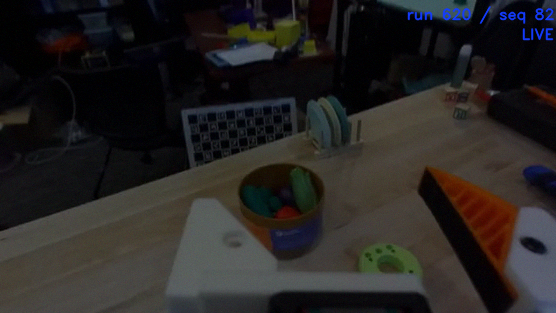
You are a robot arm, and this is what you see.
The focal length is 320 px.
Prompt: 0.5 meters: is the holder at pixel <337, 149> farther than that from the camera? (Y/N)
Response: Y

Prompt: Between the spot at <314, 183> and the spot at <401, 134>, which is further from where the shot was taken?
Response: the spot at <401, 134>

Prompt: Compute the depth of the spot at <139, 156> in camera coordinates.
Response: 2.43 meters

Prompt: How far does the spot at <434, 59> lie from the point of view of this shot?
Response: 2.60 meters

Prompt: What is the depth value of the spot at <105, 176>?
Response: 2.24 meters

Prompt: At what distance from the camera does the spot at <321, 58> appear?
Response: 1.65 meters

